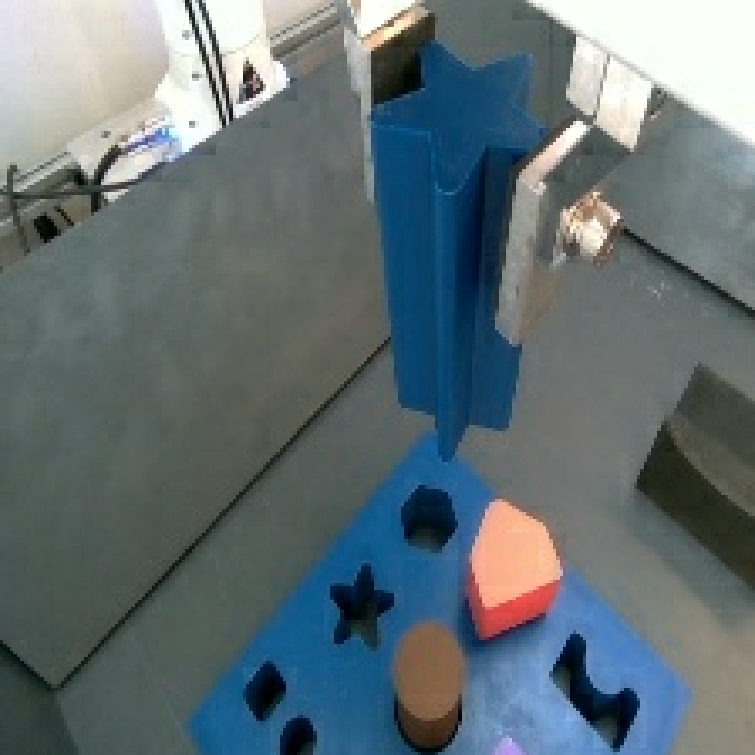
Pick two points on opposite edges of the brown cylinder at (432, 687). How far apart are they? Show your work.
Real span ~ 3.6 cm
Edges: (396, 687), (460, 687)
Apparent span = 460 - 396 = 64 px
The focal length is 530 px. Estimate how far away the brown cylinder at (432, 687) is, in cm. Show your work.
Depth = focal length * real span / apparent span = 530 * 3.6 / 64 = 29.8 cm
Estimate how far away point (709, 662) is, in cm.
39.3
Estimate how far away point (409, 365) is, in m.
0.17
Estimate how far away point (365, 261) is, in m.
0.53
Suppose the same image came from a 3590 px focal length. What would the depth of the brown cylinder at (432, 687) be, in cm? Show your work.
Depth = focal length * real span / apparent span = 3590 * 3.6 / 64 = 201.9 cm
